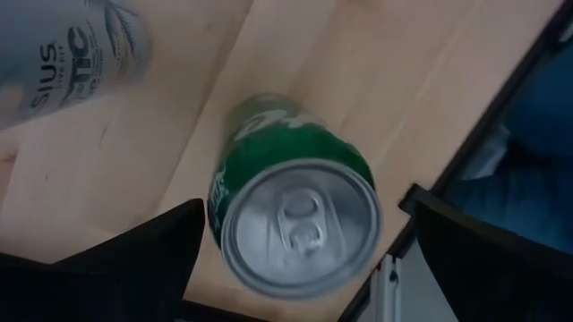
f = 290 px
sideways and vertical correction to aim the gripper at the green aluminium soda can at pixel x=295, y=213? I need it in centimeters.
Left by 0.8cm, up by 0.9cm
what in-plane offset gets the end effector aligned with the slim can at pixel x=74, y=48 in the wrist cam view
I need it in centimeters.
Left by 8.7cm, up by 5.9cm
tcp to the slim can at pixel x=74, y=48 along the approach axis, how far
I need it in centimeters.
About 1.4cm
